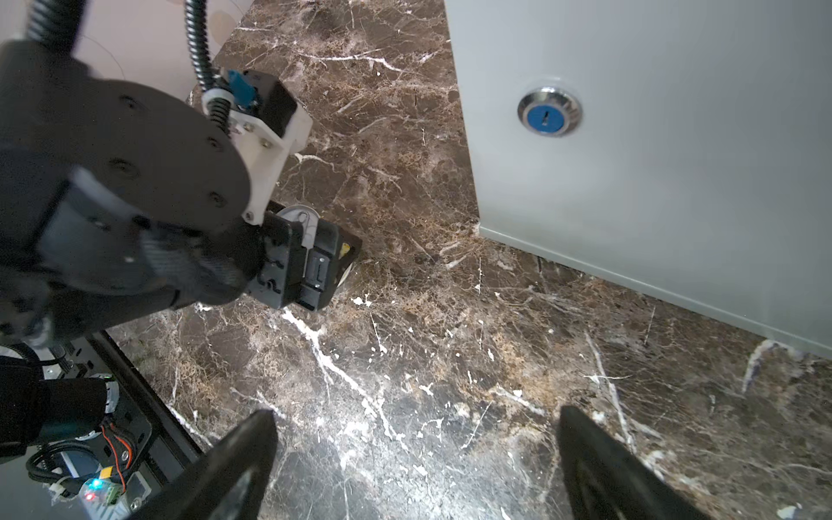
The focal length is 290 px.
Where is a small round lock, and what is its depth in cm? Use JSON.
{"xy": [547, 109], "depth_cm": 12.2}
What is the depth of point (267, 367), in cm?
32.7
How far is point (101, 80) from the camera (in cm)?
9.8
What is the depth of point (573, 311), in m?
0.258
